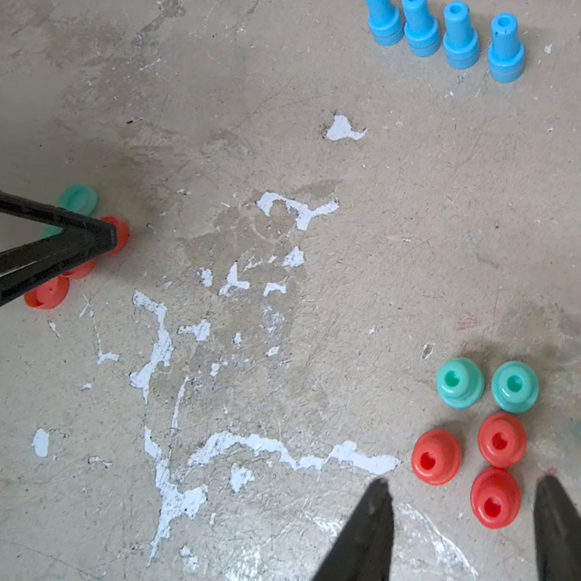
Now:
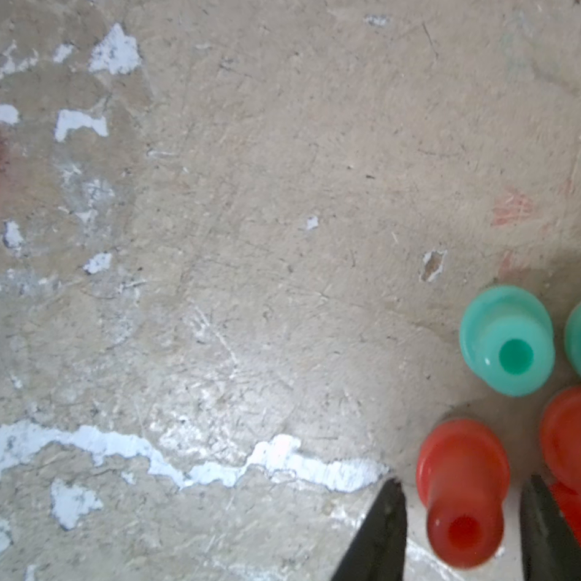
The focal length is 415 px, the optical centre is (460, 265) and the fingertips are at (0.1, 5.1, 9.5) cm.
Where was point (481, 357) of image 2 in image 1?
[448, 398]
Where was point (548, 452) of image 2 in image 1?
[481, 445]
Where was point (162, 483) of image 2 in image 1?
[285, 467]
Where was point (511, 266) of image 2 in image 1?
[466, 350]
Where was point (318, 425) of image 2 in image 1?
[366, 435]
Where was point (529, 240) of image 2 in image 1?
[475, 337]
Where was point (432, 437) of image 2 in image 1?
[422, 442]
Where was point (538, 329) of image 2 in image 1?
[476, 383]
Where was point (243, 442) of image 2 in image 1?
[328, 444]
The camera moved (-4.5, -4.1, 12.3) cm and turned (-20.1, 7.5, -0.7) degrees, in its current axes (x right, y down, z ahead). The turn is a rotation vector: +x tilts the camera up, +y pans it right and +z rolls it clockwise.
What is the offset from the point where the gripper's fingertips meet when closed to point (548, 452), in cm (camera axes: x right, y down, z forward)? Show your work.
Same point in image 1: (481, 445)
Lens distortion: small
Corrected for the turn = (481, 445) rotated by (20.1, -7.5, 0.7) degrees = (425, 289)
Parallax in y = 289 - 452 = -163 px
Pixels from centre = 289 - 265 = 24 px
Depth = (focal length · move down - pixels from centre · move ahead) / parallax = (415 · (-4.1) - 24 · 12.3) / (-163) = (-1701.5 - 295.2) / (-163) = -1996.7 / (-163) = 12.2 cm
Right of the camera ≈ 2.6 cm
Down from the camera ≈ 5.2 cm
Offset = (right, down, depth) - fingertips = (2.6, 5.2, 12.2) - (0.1, 5.1, 9.5) = (2.5, 0.1, 2.7) cm
Between the fingers? no
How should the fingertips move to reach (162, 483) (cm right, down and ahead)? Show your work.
Same point in image 1: (285, 467)
Lens distortion: small
Corrected for the turn = (285, 467) rotated by (20.1, -7.5, 0.7) degrees = (237, 312)
Parallax in y = 312 - 483 = -171 px
Pixels from centre = 312 - 265 = 47 px
Depth = (focal length · move down - pixels from centre · move ahead) / parallax = (415 · (-4.1) - 47 · 12.3) / (-171) = (-1701.5 - 578.1) / (-171) = -2279.6 / (-171) = 13.3 cm
Right of the camera ≈ -9.5 cm
Down from the camera ≈ 6.5 cm
Offset = (right, down, depth) - fingertips = (-9.5, 6.5, 13.3) - (0.1, 5.1, 9.5) = (-9.6, 1.4, 3.8) cm
Between the fingers? no
